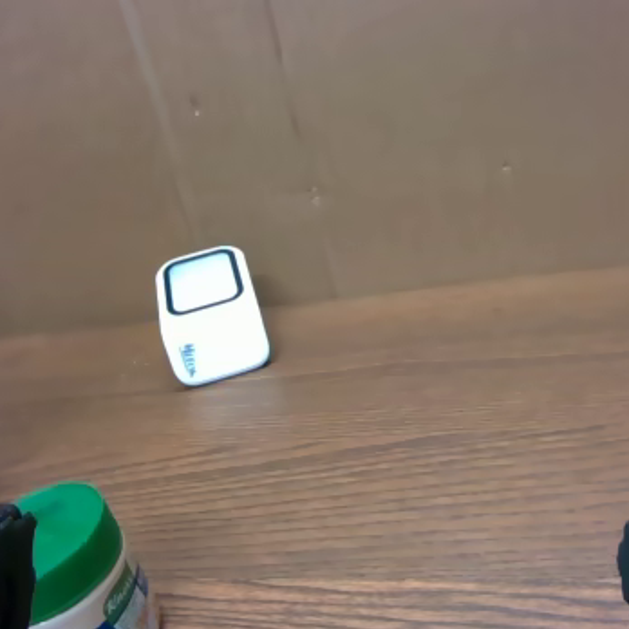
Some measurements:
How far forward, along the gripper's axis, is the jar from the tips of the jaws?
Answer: The jar lies ahead of the gripper tips, along the gripper axis, by 0.107 metres.
